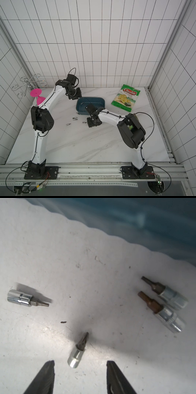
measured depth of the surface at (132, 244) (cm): 10.2
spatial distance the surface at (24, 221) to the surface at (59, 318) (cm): 8.7
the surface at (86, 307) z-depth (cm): 11.0
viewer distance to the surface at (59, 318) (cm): 11.3
